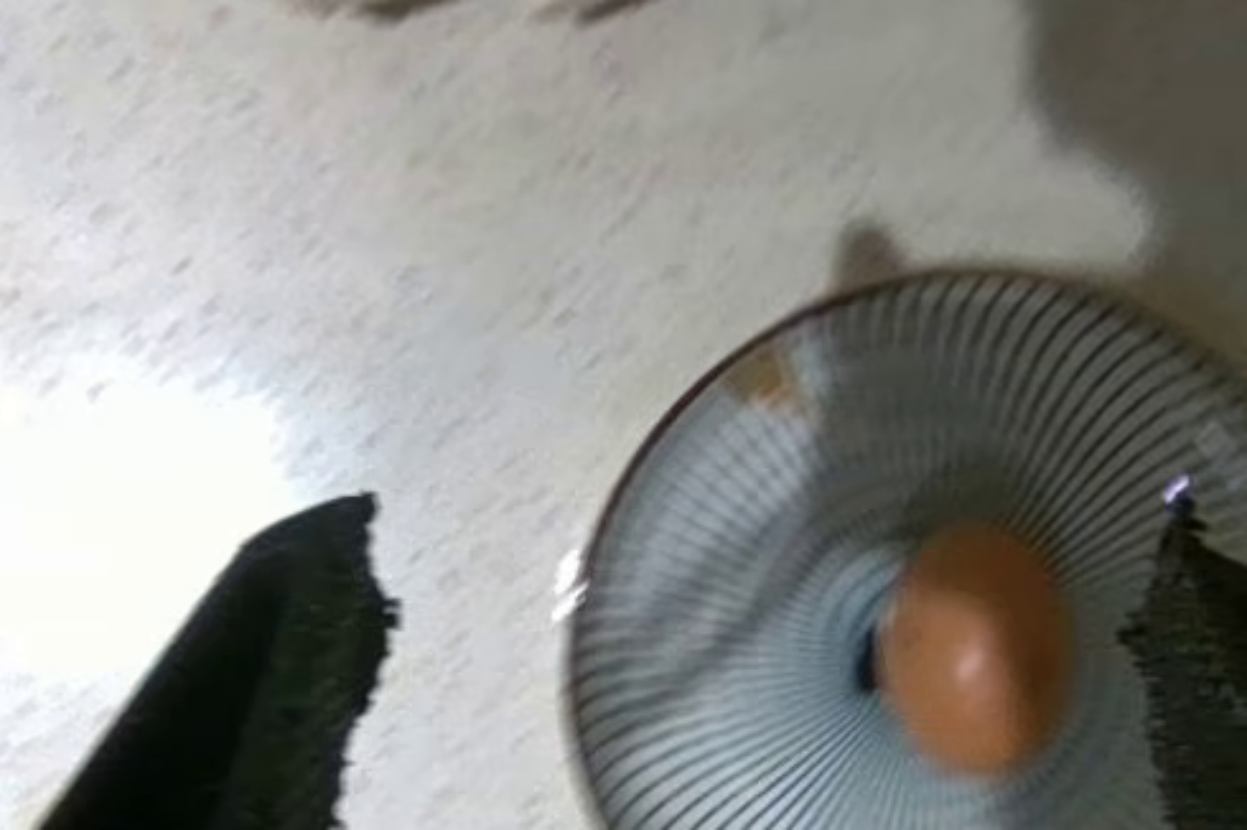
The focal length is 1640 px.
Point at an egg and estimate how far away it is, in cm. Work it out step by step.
Pixel: (975, 642)
Opposite edges: (973, 525), (973, 780)
Span in pixels = 780 - 525 = 255 px
Physical span ~ 5.7 cm
Distance from the camera = focal length * physical span / span in pixels = 1640 * 5.7 / 255 = 36.7 cm
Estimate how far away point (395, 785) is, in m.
0.408
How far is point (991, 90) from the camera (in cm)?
35.5
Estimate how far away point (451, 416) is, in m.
0.372
